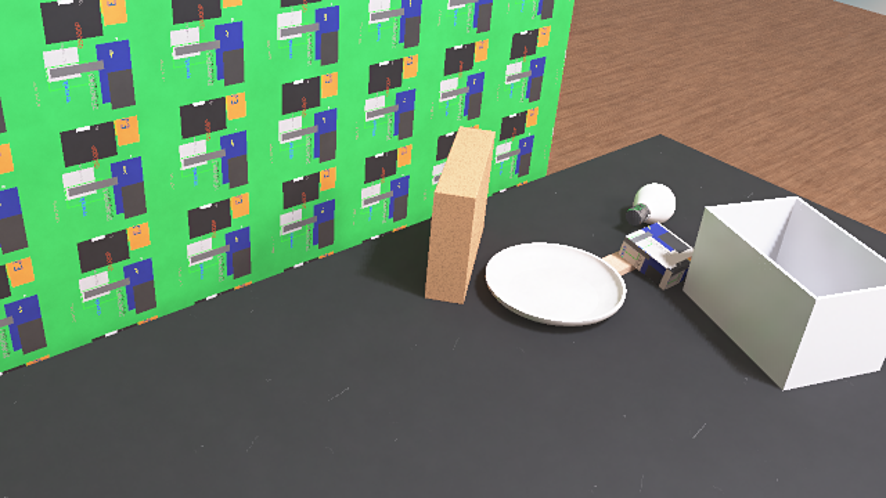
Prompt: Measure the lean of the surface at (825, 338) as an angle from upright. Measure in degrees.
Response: 0

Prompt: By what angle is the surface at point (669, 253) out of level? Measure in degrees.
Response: 10

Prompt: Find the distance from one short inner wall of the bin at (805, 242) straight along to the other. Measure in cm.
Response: 19.1

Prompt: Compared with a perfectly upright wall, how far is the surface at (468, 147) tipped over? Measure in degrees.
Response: 90

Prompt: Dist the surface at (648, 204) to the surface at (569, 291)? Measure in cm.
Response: 21.5

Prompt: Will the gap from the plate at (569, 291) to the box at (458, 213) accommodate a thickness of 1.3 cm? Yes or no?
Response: yes

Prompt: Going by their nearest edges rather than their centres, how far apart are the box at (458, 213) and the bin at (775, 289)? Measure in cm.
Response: 26.7

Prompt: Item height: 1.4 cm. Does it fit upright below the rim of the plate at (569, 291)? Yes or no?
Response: yes

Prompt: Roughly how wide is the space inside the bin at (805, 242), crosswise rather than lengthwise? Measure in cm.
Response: 13.0

